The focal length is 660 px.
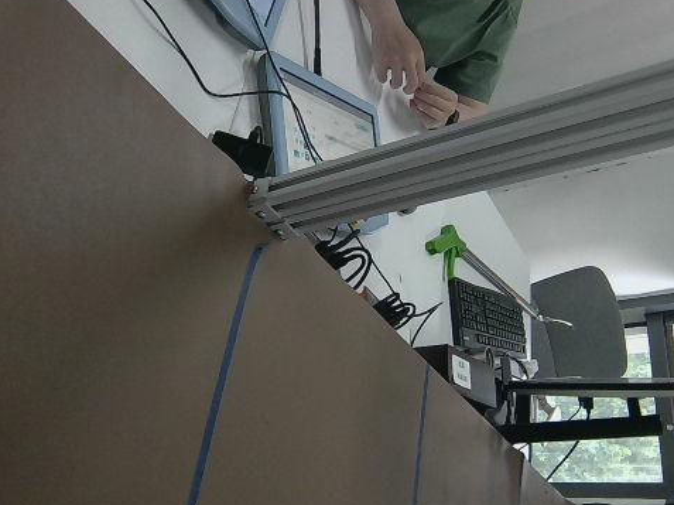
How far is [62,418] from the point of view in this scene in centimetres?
43.9

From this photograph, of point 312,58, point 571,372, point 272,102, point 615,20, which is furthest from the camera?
point 615,20

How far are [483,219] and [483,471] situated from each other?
0.716 m

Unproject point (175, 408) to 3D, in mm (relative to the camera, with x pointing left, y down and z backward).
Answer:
(131, 127, -527)

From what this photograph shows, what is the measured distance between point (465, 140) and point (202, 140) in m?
0.241

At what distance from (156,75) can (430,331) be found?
2.323 feet

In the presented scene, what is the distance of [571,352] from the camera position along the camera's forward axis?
236.1 cm

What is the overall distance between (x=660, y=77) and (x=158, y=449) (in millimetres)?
461

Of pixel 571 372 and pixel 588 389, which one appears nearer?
pixel 588 389

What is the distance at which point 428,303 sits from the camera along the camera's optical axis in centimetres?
125.3

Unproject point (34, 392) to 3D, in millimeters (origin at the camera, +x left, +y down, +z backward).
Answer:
(200, 93, -425)

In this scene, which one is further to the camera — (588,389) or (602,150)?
(588,389)

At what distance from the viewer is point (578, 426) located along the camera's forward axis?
131.2 cm

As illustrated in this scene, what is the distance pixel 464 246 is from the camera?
1408 millimetres

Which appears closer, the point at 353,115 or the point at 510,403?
the point at 353,115

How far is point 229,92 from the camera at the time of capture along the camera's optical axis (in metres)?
0.833

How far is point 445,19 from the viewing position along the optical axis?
1394mm

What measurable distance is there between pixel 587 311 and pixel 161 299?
2044 mm

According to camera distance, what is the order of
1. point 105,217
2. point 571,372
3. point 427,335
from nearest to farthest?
point 105,217 < point 427,335 < point 571,372

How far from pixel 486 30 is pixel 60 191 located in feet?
3.907

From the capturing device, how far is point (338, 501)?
0.700m

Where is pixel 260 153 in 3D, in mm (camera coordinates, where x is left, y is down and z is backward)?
(92, -119, -793)

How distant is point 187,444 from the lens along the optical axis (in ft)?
1.741
